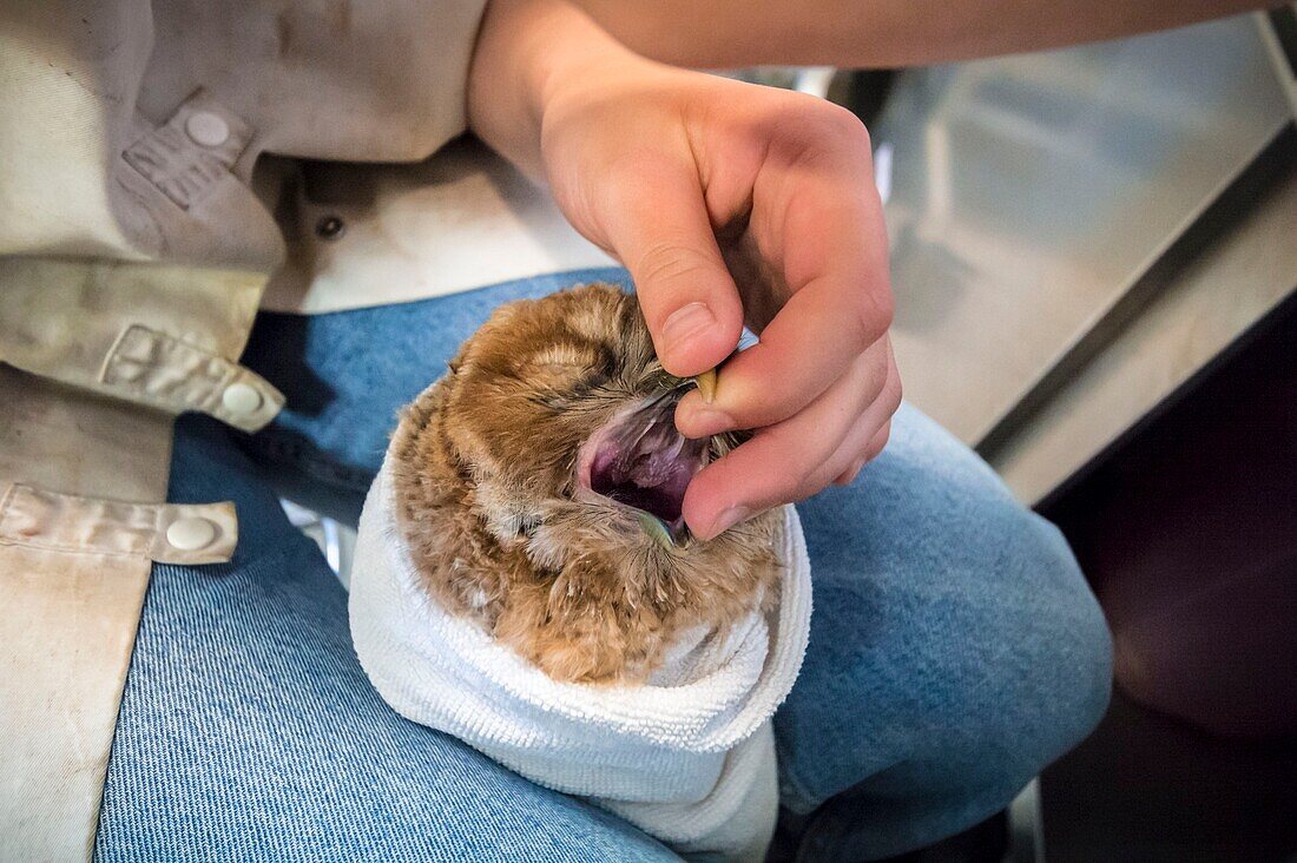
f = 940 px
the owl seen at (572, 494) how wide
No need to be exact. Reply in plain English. The breadth of the owl seen at (572, 494) is about 11 centimetres.
